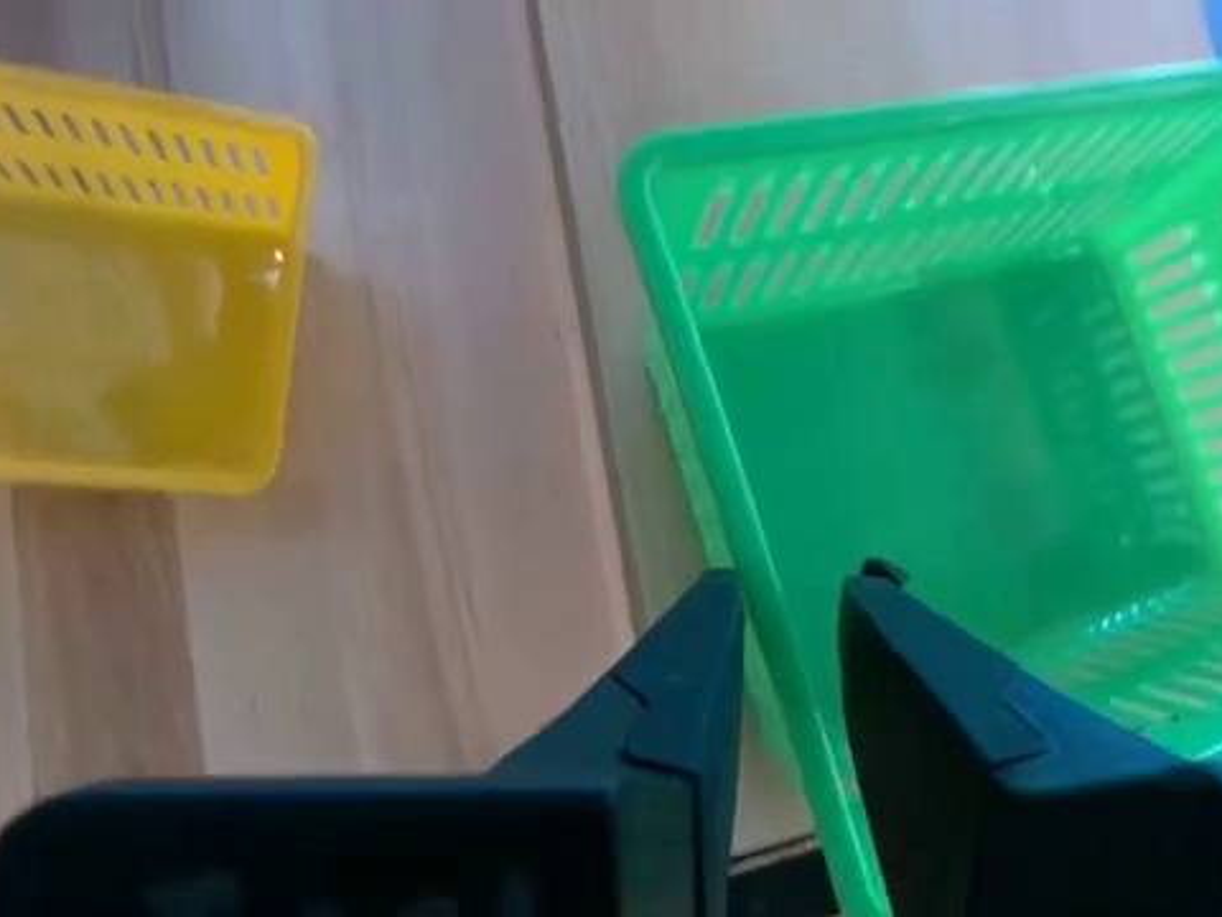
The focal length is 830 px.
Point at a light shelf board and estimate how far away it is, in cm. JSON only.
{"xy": [604, 513], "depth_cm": 31.1}
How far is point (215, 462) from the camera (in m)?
0.273
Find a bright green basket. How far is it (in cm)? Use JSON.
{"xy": [1085, 411], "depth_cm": 34.4}
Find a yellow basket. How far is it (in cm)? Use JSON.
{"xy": [80, 284], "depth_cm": 27.1}
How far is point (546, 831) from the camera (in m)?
0.035
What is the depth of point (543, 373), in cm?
31.5
